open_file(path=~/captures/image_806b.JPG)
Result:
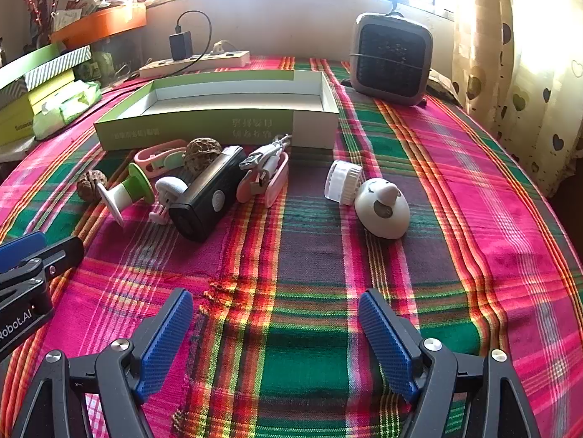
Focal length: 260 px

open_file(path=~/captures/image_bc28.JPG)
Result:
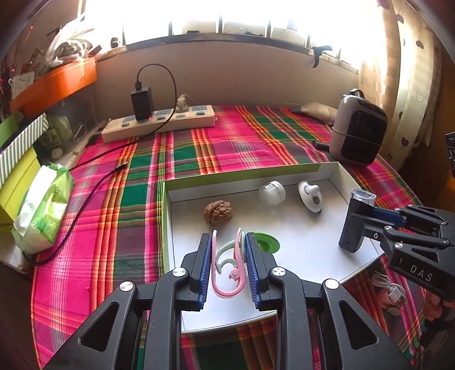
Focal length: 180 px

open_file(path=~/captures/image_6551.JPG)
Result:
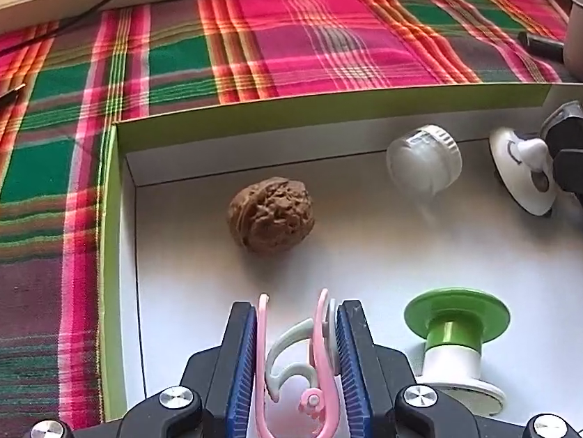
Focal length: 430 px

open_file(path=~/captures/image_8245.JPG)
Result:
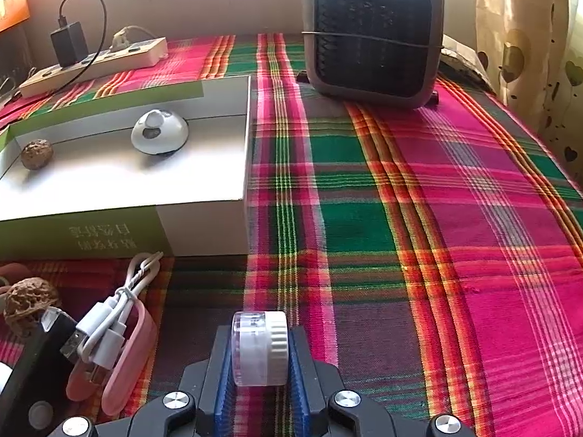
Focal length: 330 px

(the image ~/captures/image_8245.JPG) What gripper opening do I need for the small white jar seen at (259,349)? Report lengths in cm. 2 cm
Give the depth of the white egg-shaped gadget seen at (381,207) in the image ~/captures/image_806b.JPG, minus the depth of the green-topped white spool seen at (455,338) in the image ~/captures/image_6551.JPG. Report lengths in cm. 3 cm
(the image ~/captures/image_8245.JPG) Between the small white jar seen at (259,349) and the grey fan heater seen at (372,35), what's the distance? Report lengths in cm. 24 cm
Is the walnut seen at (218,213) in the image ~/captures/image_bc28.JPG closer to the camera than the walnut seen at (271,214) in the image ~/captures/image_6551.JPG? No
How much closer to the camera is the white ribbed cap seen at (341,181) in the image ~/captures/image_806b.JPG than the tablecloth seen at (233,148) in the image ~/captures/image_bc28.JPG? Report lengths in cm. 13 cm
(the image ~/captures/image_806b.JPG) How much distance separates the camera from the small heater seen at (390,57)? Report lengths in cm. 27 cm
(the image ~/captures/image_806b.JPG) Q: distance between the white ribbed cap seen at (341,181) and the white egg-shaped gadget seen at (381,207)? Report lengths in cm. 3 cm
